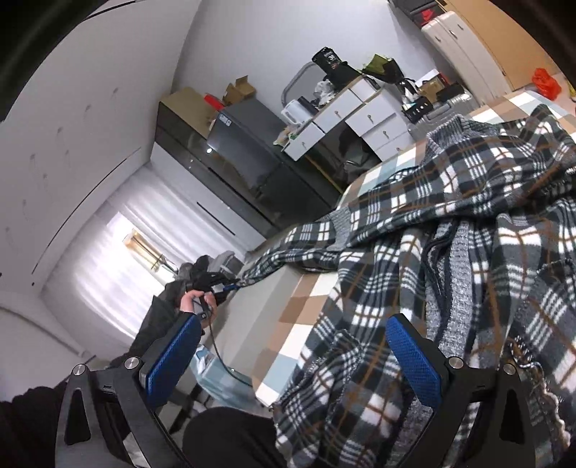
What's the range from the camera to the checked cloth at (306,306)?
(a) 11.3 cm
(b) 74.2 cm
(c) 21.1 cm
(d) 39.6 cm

(d) 39.6 cm

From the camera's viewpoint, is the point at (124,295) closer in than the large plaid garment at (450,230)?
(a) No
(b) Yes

(a) No

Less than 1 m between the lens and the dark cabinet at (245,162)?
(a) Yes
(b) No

(b) No

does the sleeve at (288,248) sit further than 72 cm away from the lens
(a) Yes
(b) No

(b) No

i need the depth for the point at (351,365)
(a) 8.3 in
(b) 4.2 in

(a) 8.3 in

